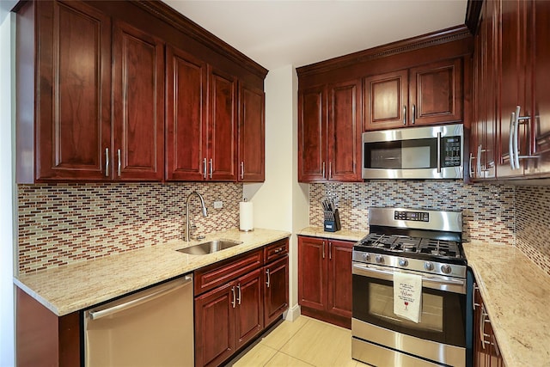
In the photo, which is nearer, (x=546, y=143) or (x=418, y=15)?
(x=546, y=143)

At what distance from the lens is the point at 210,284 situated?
6.41 feet

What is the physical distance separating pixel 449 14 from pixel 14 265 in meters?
3.15

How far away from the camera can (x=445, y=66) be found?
7.62 feet

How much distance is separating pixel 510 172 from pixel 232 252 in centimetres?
168

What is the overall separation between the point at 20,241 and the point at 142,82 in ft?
3.77

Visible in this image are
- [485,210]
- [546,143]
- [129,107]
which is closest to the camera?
[546,143]

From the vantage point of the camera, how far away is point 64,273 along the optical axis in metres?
1.62

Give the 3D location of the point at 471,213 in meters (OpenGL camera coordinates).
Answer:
(1.70, -0.26, -2.48)

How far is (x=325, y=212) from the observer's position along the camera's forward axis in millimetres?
2906

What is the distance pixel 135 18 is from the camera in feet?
5.97

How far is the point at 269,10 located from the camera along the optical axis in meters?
1.96

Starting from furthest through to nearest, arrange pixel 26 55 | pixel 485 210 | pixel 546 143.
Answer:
pixel 485 210, pixel 26 55, pixel 546 143

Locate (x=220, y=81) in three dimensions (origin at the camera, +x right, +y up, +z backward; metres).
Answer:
(-0.47, 0.88, -2.46)

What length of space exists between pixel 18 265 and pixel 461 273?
2.66 m

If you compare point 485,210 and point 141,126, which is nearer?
point 141,126

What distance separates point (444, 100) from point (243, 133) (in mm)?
1742

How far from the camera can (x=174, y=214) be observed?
2451 mm

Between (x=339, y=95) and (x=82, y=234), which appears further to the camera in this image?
(x=339, y=95)

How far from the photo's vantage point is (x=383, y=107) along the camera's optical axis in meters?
2.58

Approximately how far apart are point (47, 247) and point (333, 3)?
7.62 ft

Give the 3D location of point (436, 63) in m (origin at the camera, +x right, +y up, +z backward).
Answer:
(1.33, 0.99, -2.36)

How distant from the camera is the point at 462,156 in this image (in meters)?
2.23
